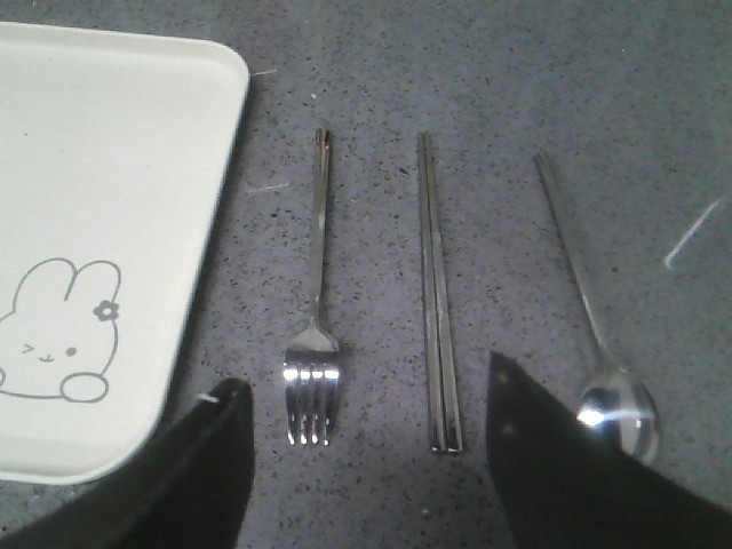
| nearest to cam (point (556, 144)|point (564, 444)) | point (564, 444) |
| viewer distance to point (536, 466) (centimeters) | 9.0 |
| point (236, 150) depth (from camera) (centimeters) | 32.8 |
